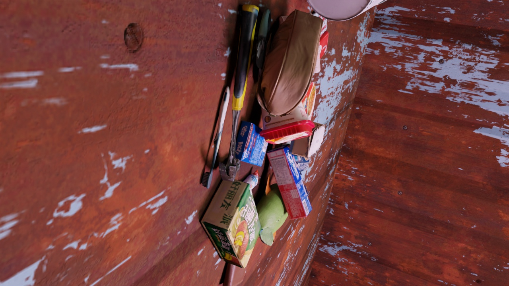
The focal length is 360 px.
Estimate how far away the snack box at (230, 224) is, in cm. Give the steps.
Endpoints: (235, 180), (235, 265)
True size ≈ 19.3 cm
Apparent size = 265 - 180 = 85 px
Distance from the camera = focal length · true size / apparent size = 360 · 19.3 / 85 = 81.7 cm
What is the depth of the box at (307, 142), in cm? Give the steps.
Endpoints: (291, 153), (325, 126)
True size ≈ 12.1 cm
Apparent size = √((325 - 291)² + (153 - 126)²) = 43 px
Distance from the camera = focal length · true size / apparent size = 360 · 12.1 / 43 = 101.3 cm
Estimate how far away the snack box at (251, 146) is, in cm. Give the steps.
Endpoints: (253, 123), (242, 161)
True size ≈ 9.2 cm
Apparent size = √((253 - 242)² + (161 - 123)²) = 40 px
Distance from the camera = focal length · true size / apparent size = 360 · 9.2 / 40 = 82.8 cm
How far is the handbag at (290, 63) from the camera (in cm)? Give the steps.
Endpoints: (303, 11), (276, 115)
True size ≈ 20.7 cm
Apparent size = √((303 - 276)² + (115 - 11)²) = 107 px
Distance from the camera = focal length · true size / apparent size = 360 · 20.7 / 107 = 69.6 cm
